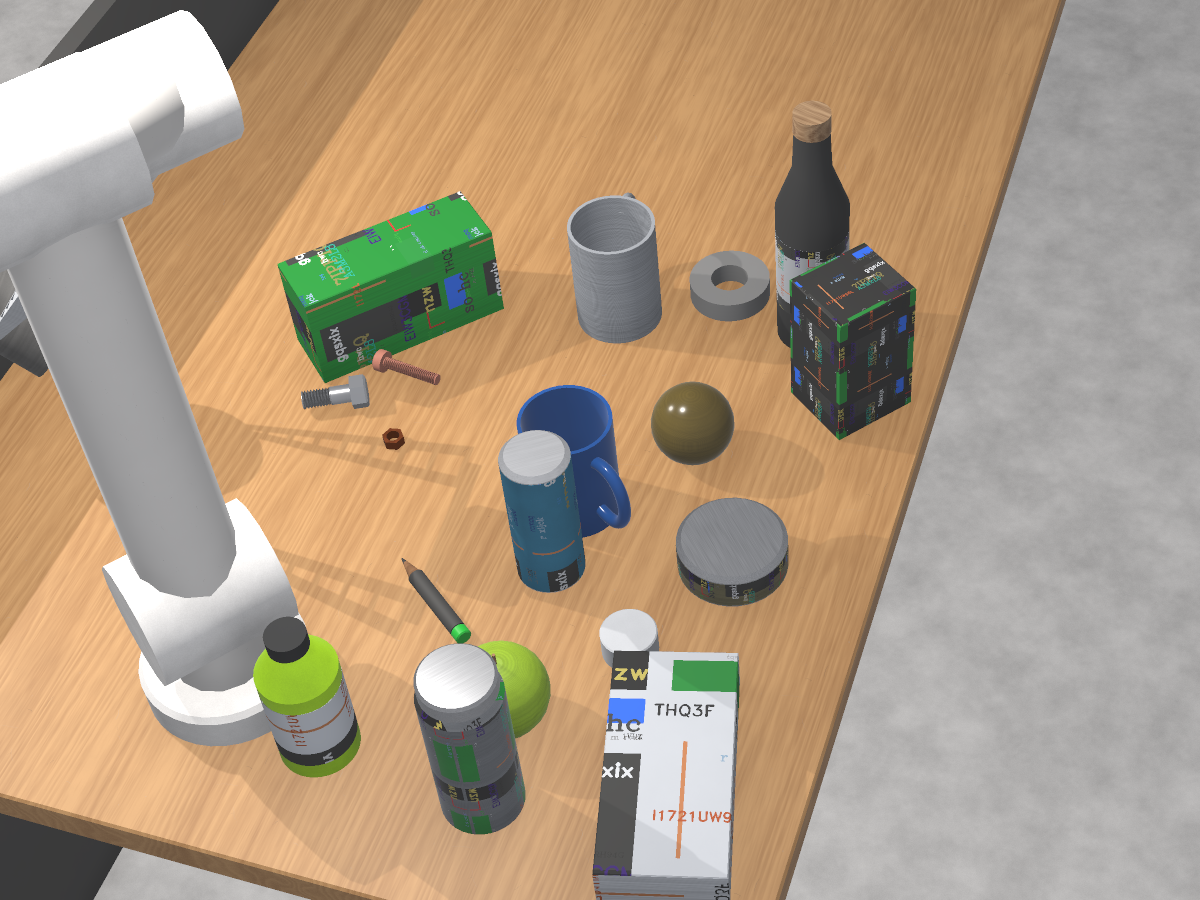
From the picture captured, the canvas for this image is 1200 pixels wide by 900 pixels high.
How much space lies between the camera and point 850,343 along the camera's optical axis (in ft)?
5.029

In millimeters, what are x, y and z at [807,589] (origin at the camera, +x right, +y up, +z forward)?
(157, -106, 1509)

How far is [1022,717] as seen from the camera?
213.5cm

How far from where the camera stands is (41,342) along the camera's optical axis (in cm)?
121.9

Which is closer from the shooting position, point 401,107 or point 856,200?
point 856,200

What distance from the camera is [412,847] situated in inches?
54.54

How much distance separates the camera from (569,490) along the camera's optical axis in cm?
145.5

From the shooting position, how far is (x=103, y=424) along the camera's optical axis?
4.115ft

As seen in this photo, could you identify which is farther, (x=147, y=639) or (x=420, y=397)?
(x=420, y=397)

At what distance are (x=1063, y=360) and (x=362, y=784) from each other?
1344 millimetres

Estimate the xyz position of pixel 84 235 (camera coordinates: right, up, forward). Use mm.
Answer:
(-301, 125, 1161)

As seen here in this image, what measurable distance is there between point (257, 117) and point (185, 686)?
0.711m

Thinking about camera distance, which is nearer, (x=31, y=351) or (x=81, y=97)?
(x=81, y=97)

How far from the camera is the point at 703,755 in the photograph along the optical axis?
54.10 inches

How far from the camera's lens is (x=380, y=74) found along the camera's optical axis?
1.987 metres

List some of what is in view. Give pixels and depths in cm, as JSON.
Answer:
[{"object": "bolt", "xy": [392, 364], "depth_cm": 169.1}, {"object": "cylinder", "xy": [628, 633], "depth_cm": 146.6}]

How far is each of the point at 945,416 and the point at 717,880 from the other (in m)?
1.221

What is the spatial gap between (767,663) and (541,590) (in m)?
0.184
